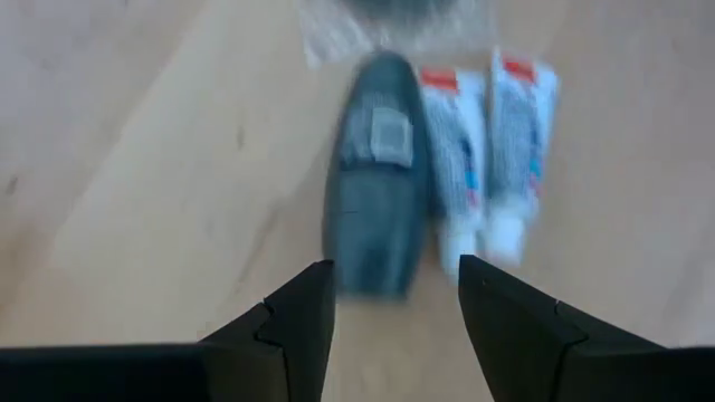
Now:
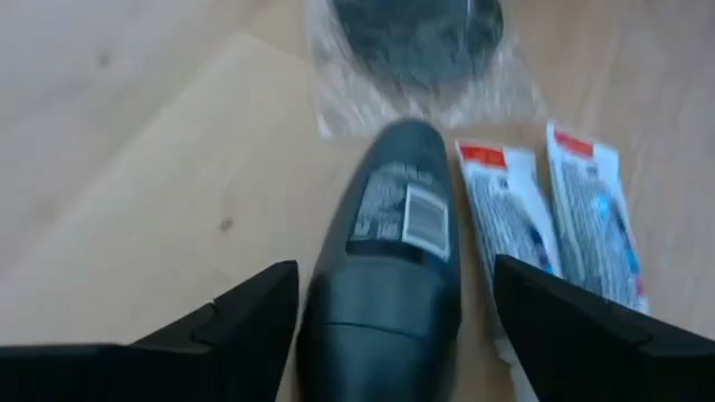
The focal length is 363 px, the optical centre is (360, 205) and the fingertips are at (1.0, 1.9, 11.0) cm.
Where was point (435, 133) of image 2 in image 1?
[406, 64]
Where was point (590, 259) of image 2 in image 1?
[506, 168]
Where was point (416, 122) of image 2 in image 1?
[390, 54]
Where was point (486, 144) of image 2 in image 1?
[442, 69]
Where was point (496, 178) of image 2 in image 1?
[447, 100]
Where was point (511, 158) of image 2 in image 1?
[460, 82]
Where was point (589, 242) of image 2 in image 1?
[509, 155]
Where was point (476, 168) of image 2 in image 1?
[432, 91]
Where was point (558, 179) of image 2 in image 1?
[496, 101]
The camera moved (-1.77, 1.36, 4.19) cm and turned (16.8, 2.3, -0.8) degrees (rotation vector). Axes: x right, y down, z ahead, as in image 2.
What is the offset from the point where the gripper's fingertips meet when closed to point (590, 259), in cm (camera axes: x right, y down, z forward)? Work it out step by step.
Match in image 1: (506, 168)
Lens distortion: small
With the camera's turn undone = (506, 168) rotated by (-16.8, -2.3, 0.8) degrees = (491, 277)
Parallax in x = 491 − 590 = -99 px
Pixels from centre = 491 − 360 = 131 px
Depth = (focal length × move right − pixels from centre × move ahead) / parallax = (363 × (-1.77) − 131 × 4.19) / (-99) = (-642.51 − 548.89) / (-99) = -1191.4 / (-99) = 12.0 cm
Right of the camera = (x − centre x) × depth / focal length = (590 − 360) × 12.0 / 363 = 7.6 cm
Down from the camera = (y − centre y) × depth / focal length = (259 − 205) × 12.0 / 363 = 1.8 cm
Offset = (right, down, depth) − fingertips = (7.6, 1.8, 12.0) − (1.0, 1.9, 11.0) = (6.6, -0.1, 1.0) cm
Between the fingers? no
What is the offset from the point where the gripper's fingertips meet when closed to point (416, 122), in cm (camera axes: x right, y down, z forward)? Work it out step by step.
Match in image 1: (390, 54)
Lens distortion: small
With the camera's turn undone = (390, 54) rotated by (-16.8, -2.3, 0.8) degrees = (375, 169)
Parallax in y = 169 − 122 = 47 px
Pixels from centre = 169 − 205 = -36 px
Depth = (focal length × move down − pixels from centre × move ahead) / parallax = (363 × 1.36 − (-36) × 4.19) / 47 = (493.68 − (-150.84)) / 47 = 644.52 / 47 = 13.7 cm
Right of the camera = (x − centre x) × depth / focal length = (416 − 360) × 13.7 / 363 = 2.1 cm
Down from the camera = (y − centre y) × depth / focal length = (122 − 205) × 13.7 / 363 = -3.1 cm
Offset = (right, down, depth) − fingertips = (2.1, -3.1, 13.7) − (1.0, 1.9, 11.0) = (1.1, -5.0, 2.7) cm
Between the fingers? no
